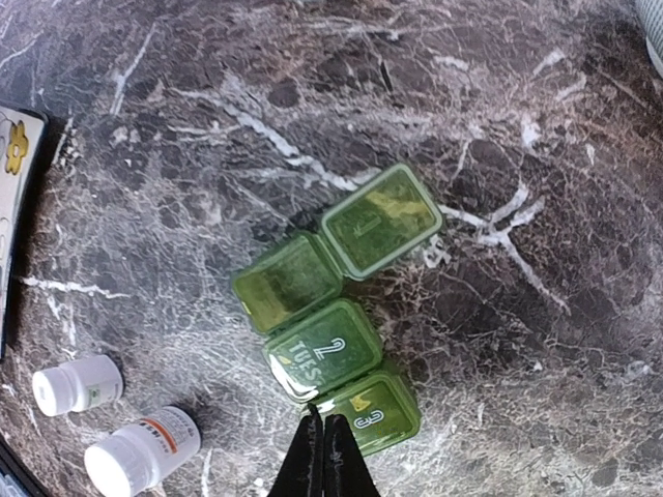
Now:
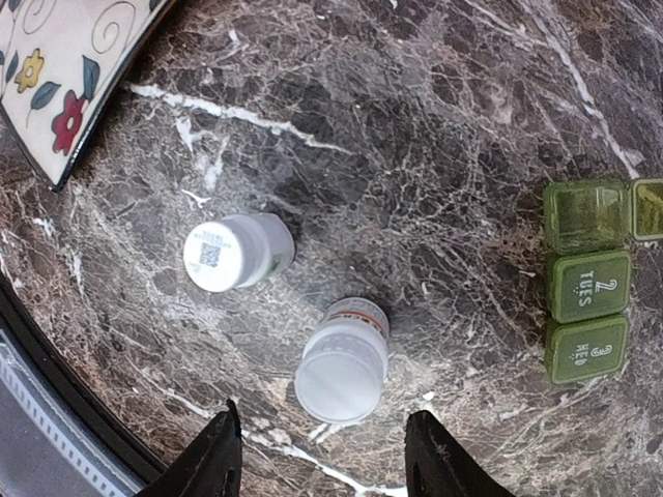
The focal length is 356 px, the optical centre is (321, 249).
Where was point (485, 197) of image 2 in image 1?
[220, 296]
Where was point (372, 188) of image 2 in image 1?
[147, 318]
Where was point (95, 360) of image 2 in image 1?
[62, 486]
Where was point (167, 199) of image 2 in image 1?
[57, 357]
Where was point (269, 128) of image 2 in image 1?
[87, 292]
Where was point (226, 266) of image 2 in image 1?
[49, 398]
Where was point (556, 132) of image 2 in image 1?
[265, 204]
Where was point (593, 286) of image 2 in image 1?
[312, 355]
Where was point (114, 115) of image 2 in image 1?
[20, 302]
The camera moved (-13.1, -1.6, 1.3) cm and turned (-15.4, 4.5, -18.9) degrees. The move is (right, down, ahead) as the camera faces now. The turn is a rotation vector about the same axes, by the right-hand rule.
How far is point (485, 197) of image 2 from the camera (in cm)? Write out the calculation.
Match in image 1: (220, 296)
Lens distortion: too large to triangulate
Depth ≈ 14.5 cm
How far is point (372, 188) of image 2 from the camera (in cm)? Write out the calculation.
Match in image 1: (147, 318)
Lens distortion: too large to triangulate
Depth ≈ 15.5 cm
